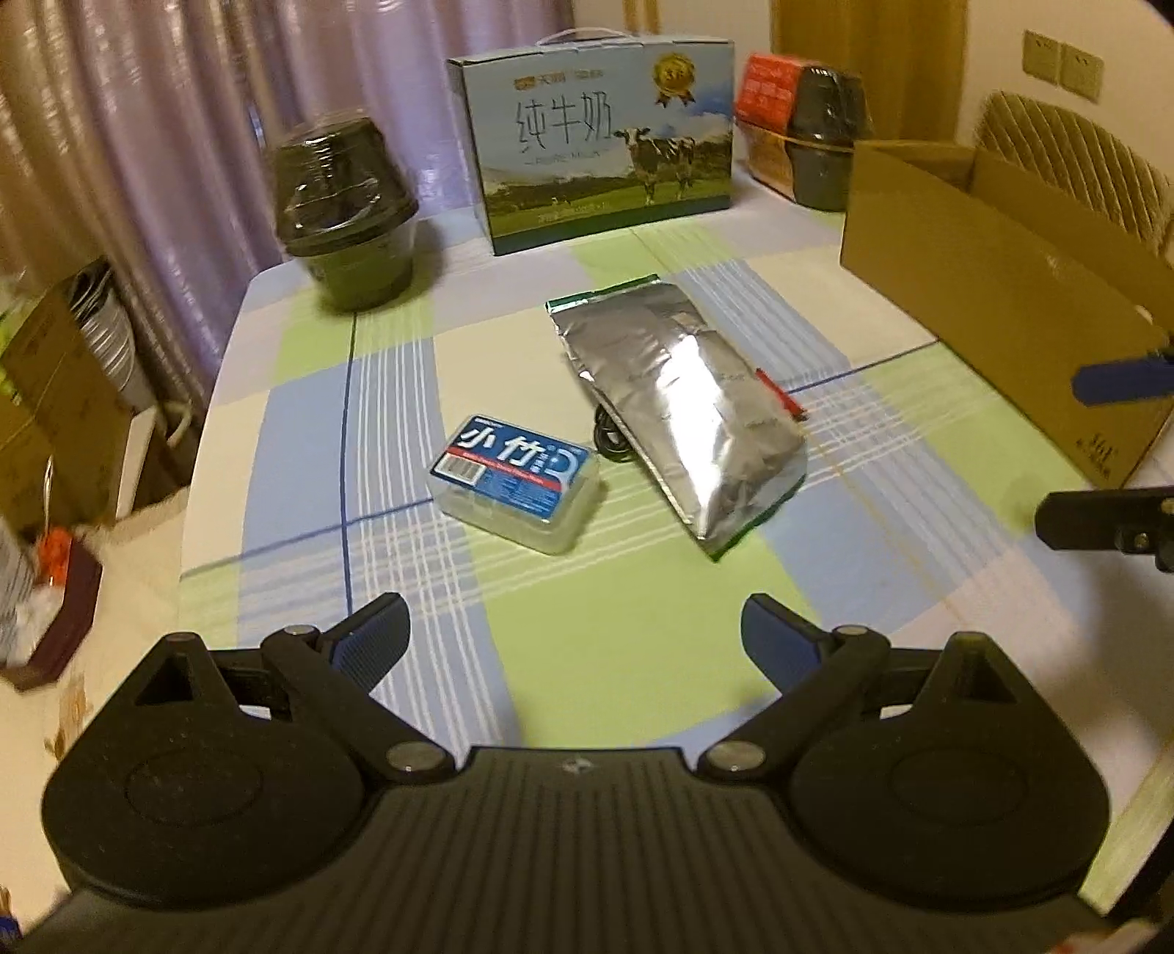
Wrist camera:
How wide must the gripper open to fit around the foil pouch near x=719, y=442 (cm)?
approx. 7.8 cm
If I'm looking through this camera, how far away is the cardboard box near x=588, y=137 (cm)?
approx. 43.4 cm
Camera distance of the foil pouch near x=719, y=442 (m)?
approx. 0.274 m
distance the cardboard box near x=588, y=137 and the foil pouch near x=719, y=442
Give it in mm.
approx. 337 mm
